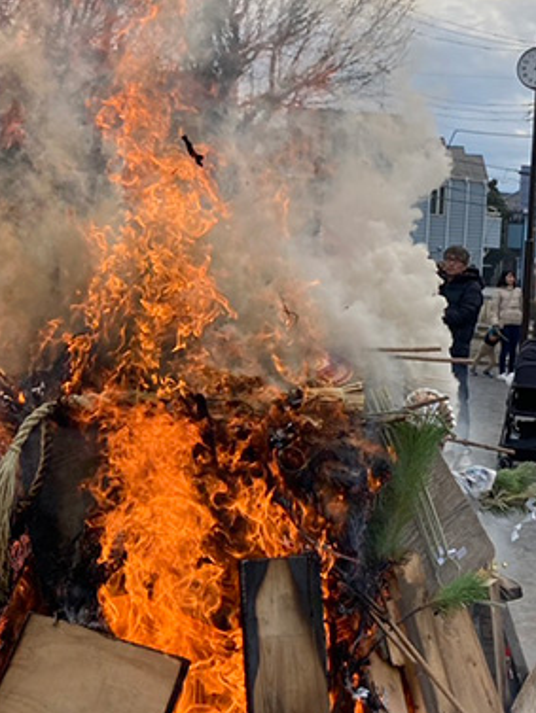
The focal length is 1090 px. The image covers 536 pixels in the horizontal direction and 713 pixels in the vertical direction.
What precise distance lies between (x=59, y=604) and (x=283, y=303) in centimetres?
136

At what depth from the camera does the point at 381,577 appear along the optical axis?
3.70m

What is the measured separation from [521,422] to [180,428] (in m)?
7.85

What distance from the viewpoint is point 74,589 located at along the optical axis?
3.67m

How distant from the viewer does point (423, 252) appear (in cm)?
509

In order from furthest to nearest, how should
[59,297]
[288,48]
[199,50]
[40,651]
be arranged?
[288,48] > [199,50] > [59,297] > [40,651]

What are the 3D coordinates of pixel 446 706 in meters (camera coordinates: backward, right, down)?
(-3.65, 0.60, 1.18)

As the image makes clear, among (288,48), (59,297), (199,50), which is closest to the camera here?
(59,297)

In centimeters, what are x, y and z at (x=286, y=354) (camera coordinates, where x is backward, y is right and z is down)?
(-412, 7, -1)

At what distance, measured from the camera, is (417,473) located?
12.5ft

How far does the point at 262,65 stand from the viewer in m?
6.29

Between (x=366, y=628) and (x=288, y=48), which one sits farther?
(x=288, y=48)

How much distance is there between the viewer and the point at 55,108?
443 cm

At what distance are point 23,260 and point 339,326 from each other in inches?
49.4

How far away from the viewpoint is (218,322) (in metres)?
4.07

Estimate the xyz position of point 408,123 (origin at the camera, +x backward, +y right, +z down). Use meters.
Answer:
(-5.34, 0.70, -1.16)

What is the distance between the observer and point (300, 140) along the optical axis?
5089 millimetres

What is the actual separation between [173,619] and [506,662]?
1.36 meters

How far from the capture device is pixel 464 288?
36.1 feet

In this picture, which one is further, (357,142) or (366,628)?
(357,142)

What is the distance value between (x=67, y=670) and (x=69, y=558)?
40cm

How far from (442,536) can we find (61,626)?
1393 mm

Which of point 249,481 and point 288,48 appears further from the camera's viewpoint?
point 288,48
